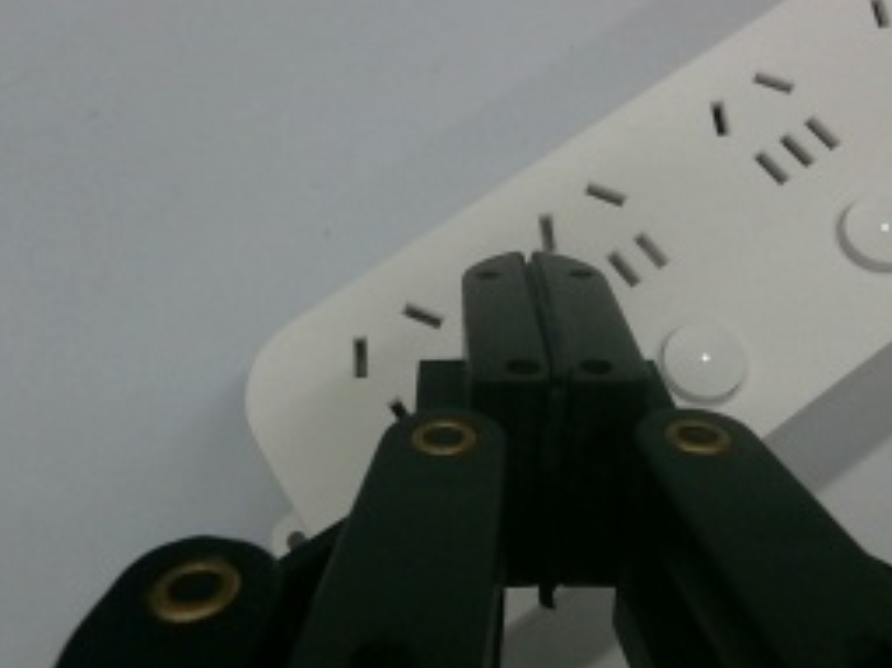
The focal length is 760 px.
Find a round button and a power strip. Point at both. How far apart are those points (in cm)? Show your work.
Round button: at (879, 229), depth ~ 13.6 cm
Power strip: at (802, 190), depth ~ 14.2 cm
Gap in the image plane ~ 1.4 cm
Depth gap = 14.2 - 13.6 = 0.6 cm
Straight-line distance = sqrt(gap in the image plane**2 + depth gap**2) = sqrt(1.4**2 + 0.6**2) = 1.5 cm
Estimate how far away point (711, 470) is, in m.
0.067
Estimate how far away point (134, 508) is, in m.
0.162
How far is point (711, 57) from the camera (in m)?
0.153
